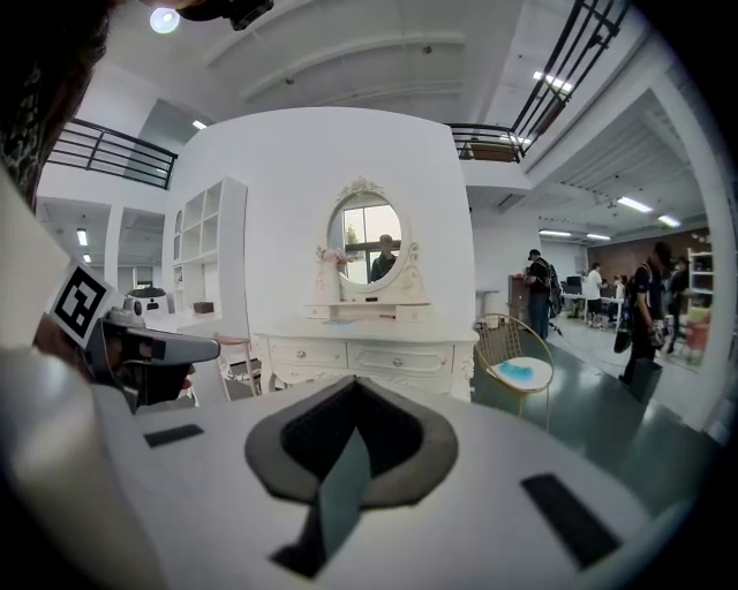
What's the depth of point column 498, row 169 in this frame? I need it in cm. 201.0 cm
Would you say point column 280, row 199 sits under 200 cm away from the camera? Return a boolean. true
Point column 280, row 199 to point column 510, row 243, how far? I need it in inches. 168.3 in
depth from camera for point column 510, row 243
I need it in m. 3.046 m
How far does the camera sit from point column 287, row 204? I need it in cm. 112.4 cm
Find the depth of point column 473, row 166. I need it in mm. 2101 mm
